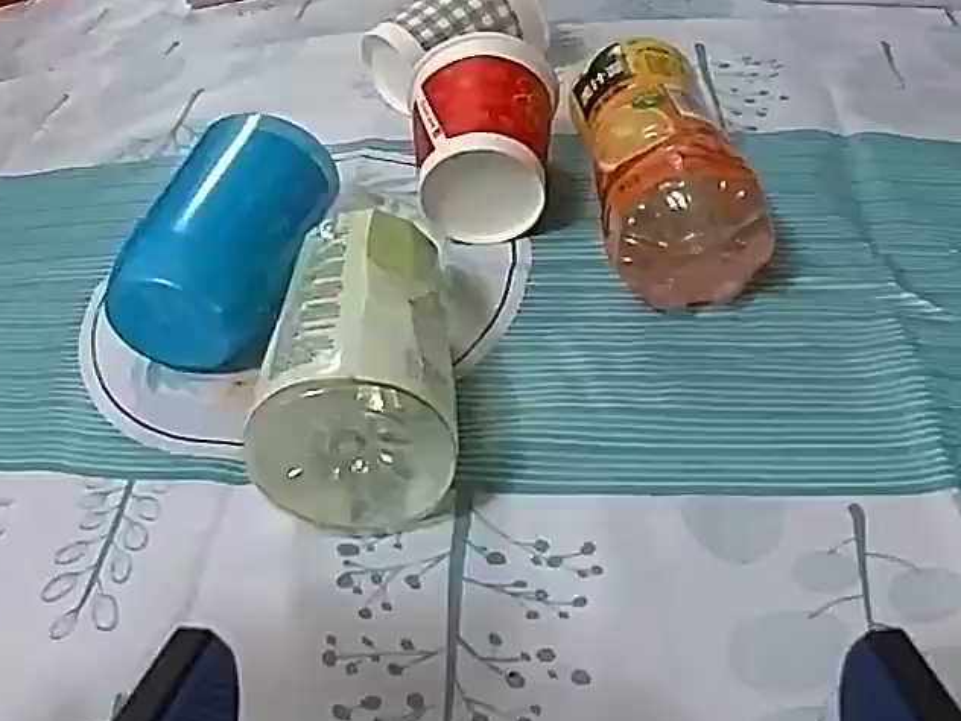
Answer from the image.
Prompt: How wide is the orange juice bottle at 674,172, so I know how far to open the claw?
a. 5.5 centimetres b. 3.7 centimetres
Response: a

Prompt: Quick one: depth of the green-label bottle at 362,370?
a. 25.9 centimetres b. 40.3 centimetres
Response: a

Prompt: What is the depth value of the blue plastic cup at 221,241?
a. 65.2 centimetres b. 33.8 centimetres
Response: b

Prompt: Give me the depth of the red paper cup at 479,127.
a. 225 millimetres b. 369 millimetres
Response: b

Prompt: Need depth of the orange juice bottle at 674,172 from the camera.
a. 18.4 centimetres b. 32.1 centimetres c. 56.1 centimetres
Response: b

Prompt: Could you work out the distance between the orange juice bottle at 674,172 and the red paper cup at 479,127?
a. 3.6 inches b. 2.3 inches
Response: a

